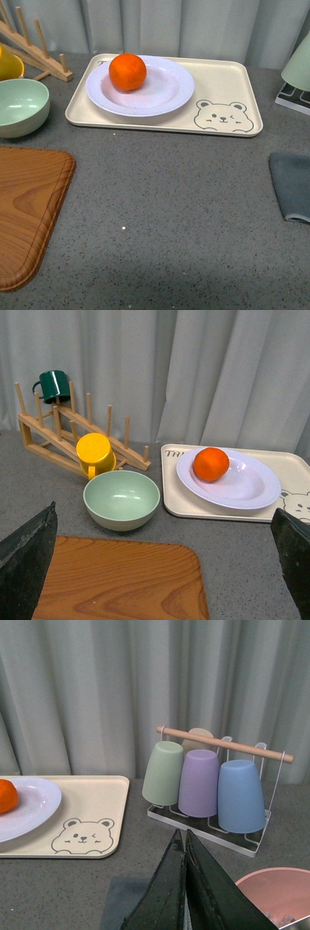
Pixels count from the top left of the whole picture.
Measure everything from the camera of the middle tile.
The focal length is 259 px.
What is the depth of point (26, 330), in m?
0.618
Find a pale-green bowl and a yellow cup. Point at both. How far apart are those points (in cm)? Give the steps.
Pale-green bowl: at (121, 498), depth ≈ 52.1 cm
Yellow cup: at (95, 454), depth ≈ 49.6 cm
Offset across the image ≈ 10.1 cm
Depth offset = 52.1 − 49.6 = 2.5 cm
Distance = √(offset across the image² + depth offset²) = √(10.1² + 2.5²) = 10.4 cm
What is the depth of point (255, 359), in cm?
59.4
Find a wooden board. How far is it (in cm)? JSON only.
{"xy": [126, 577], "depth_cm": 37.5}
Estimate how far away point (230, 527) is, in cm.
48.7
